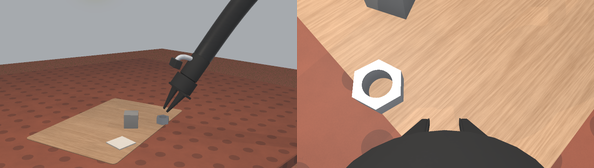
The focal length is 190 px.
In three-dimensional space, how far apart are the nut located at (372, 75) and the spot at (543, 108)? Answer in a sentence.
I'd say 5.4 inches.
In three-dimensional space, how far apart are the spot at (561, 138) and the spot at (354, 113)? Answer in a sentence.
I'd say 6.3 inches.
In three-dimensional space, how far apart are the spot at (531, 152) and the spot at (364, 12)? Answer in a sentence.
I'd say 7.1 inches.
